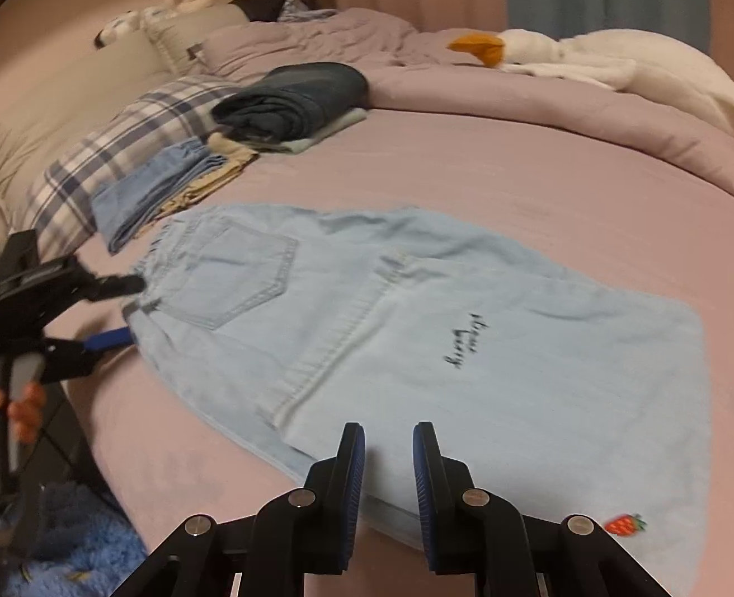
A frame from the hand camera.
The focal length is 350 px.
(1) What's the distance from my viewpoint to the point at column 224, row 266? [centimetres] No need to be exact. Don't use digits.
Solution: Twenty-eight centimetres.
(2) Measure how far the point at column 584, row 210 and the pink bed sheet at column 561, row 167 are from each other. [centimetres] No need to be exact. Don't use digits. Answer "unknown" if you can't see it.
Solution: Eleven centimetres.
(3) Which one's nearer, the point at column 669, row 395 or the point at column 356, row 182?
Solution: The point at column 669, row 395.
